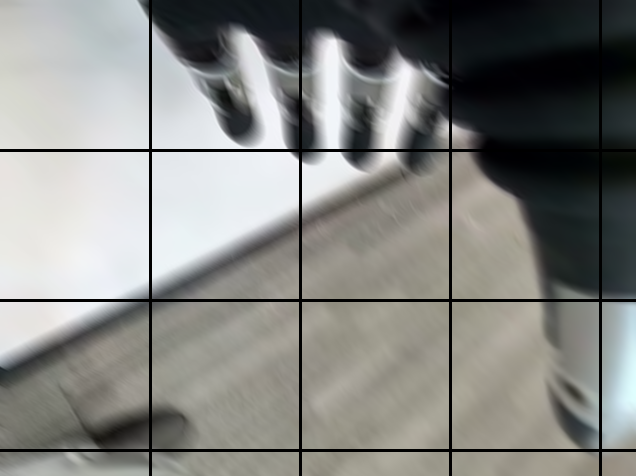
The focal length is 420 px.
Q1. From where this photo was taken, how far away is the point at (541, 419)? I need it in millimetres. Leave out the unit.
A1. 750

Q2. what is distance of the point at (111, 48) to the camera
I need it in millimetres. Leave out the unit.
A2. 293

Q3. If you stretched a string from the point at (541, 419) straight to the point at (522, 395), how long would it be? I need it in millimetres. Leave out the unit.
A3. 62

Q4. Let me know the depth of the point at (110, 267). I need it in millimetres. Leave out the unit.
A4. 427

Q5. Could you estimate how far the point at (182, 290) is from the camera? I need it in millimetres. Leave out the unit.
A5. 566

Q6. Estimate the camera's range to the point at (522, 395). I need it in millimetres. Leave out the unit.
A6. 745

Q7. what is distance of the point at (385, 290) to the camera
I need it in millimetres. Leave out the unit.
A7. 684

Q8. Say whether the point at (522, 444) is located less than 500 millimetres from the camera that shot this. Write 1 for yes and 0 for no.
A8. 0

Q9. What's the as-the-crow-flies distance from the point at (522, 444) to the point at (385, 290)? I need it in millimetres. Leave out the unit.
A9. 385

